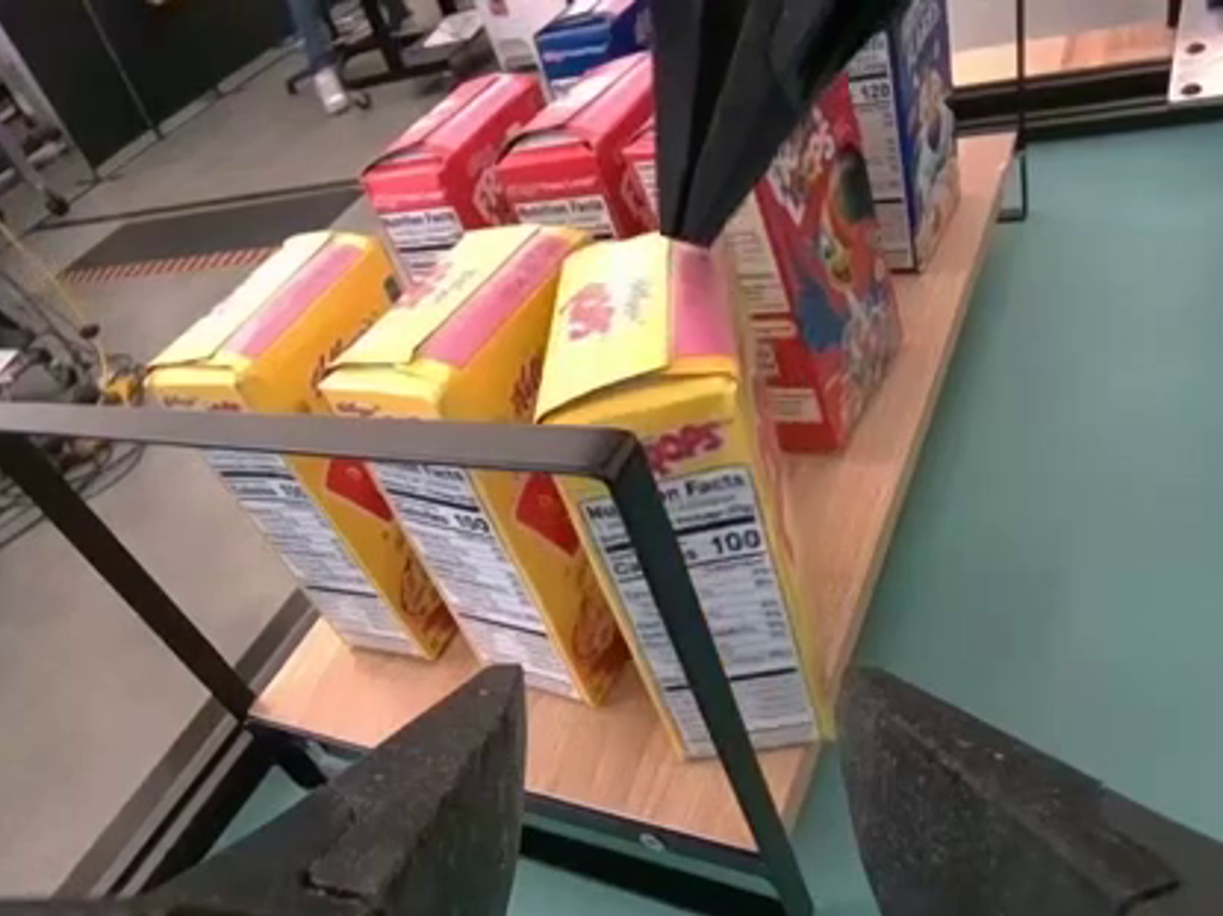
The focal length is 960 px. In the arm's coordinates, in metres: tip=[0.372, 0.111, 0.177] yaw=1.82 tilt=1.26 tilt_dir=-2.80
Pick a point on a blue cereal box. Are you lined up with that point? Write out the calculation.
Blue cereal box: pixel (900, 63)
Where the gripper would land if lowered vertically: below the picture
Gap right in the picture ≈ 0.098 m
Gap up in the picture ≈ 0.309 m
Picture right, in the arm's axes = (cos(yaw), sin(yaw)) = (cos(1.82), sin(1.82)) = (-0.247, 0.969)
Picture up, in the arm's axes = (-sin(yaw), cos(yaw)) = (-0.969, -0.247)
Move = gap right × picture right + gap up × picture up = 0.098 × (-0.247, 0.969) + 0.309 × (-0.969, -0.247) = (-0.324, 0.019) m
Target = tip + move = (0.372, 0.111) + (-0.324, 0.019) = (0.048, 0.130) m
Length of the move = √((-0.324)² + 0.019²) = 0.325 m
Lined up (within 0.02 m)? 0.325 ≥ 0.02, so no
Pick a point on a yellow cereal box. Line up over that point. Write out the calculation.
Yellow cereal box: pixel (652, 340)
Where the gripper would land if lowered vertically: below the picture
Gap right in the picture ≈ -0.001 m
Gap up in the picture ≈ 0.103 m
Picture right, in the arm's axes = (cos(yaw), sin(yaw)) = (cos(1.82), sin(1.82)) = (-0.247, 0.969)
Picture up, in the arm's axes = (-sin(yaw), cos(yaw)) = (-0.969, -0.247)
Move = gap right × picture right + gap up × picture up = -0.001 × (-0.247, 0.969) + 0.103 × (-0.969, -0.247) = (-0.100, -0.026) m
Target = tip + move = (0.372, 0.111) + (-0.100, -0.026) = (0.272, 0.085) m
Length of the move = √((-0.100)² + (-0.026)²) = 0.103 m
Lined up before the move (within 0.02 m)? 0.103 ≥ 0.02, so no
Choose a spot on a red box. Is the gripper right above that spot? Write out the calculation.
Red box: pixel (434, 192)
Where the gripper would land if lowered vertically: below the picture
Gap right in the picture ≈ -0.072 m
Gap up in the picture ≈ 0.264 m
Picture right, in the arm's axes = (cos(yaw), sin(yaw)) = (cos(1.82), sin(1.82)) = (-0.247, 0.969)
Picture up, in the arm's axes = (-sin(yaw), cos(yaw)) = (-0.969, -0.247)
Move = gap right × picture right + gap up × picture up = -0.072 × (-0.247, 0.969) + 0.264 × (-0.969, -0.247) = (-0.238, -0.135) m
Target = tip + move = (0.372, 0.111) + (-0.238, -0.135) = (0.134, -0.024) m
Length of the move = √((-0.238)² + (-0.135)²) = 0.274 m
Lined up (within 0.02 m)? 0.274 ≥ 0.02, so no
